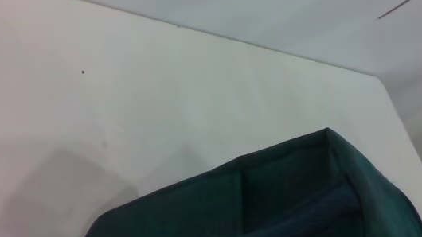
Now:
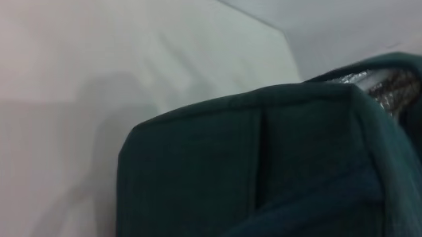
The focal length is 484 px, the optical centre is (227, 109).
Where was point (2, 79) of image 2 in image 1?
[118, 178]
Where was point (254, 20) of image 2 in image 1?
[347, 70]
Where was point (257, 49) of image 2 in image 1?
[352, 101]
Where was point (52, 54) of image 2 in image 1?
[158, 146]
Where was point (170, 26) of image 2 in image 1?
[263, 96]
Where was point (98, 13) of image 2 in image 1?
[196, 98]
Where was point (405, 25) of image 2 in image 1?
out of view
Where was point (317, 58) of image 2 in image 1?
[420, 95]
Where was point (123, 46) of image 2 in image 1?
[219, 125]
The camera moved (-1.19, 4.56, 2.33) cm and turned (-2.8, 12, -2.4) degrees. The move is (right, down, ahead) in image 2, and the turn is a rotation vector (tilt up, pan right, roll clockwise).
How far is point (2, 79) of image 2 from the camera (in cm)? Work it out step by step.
Same point in image 1: (118, 178)
Lens distortion: small
Corrected for the turn = (118, 178) rotated by (2.8, -12, 2.4) degrees = (3, 151)
Disparity in y = 151 − 79 = 72 px
Pixels from centre = 151 − 109 = 42 px
Depth = (focal length × move down − pixels from centre × move ahead) ÷ disparity = (484 × 4.56 − 42 × 2.33) ÷ 72 = (2207.04 − 97.86) ÷ 72 = 2109.18 ÷ 72 = 29.3 cm
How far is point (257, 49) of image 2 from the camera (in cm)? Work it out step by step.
Same point in image 1: (352, 101)
Lens distortion: small
Corrected for the turn = (352, 101) rotated by (2.8, -12, 2.4) degrees = (249, 81)
Disparity in y = 81 − 49 = 32 px
Pixels from centre = 81 − 109 = -28 px
Depth = (focal length × move down − pixels from centre × move ahead) ÷ disparity = (484 × 4.56 − (-28) × 2.33) ÷ 32 = (2207.04 − (-65.24)) ÷ 32 = 2272.28 ÷ 32 = 71.0 cm
